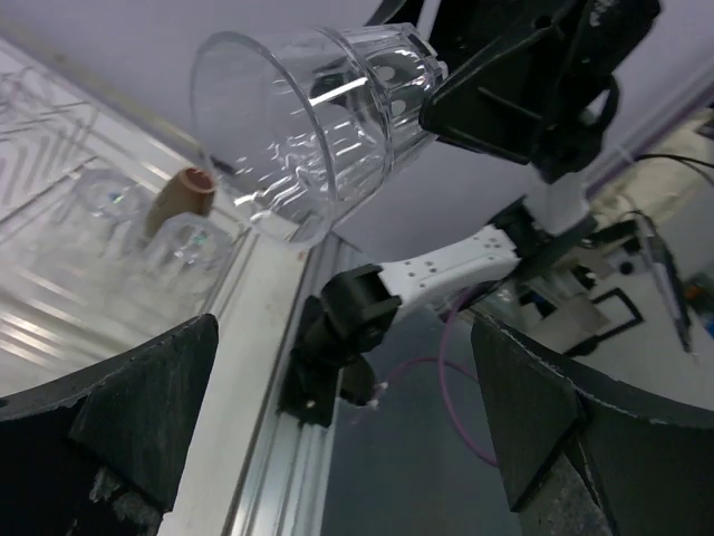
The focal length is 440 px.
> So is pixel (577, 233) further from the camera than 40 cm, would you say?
yes
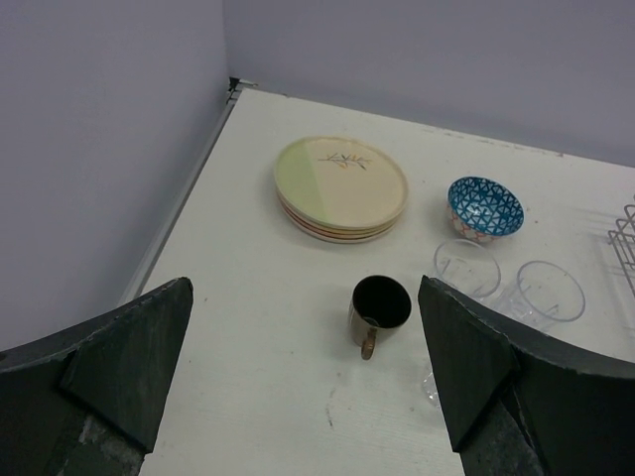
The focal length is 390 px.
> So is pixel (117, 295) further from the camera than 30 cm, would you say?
yes
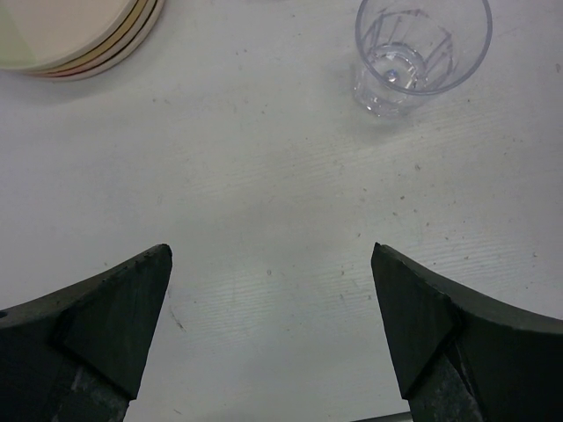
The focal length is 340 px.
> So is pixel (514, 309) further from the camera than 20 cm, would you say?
no
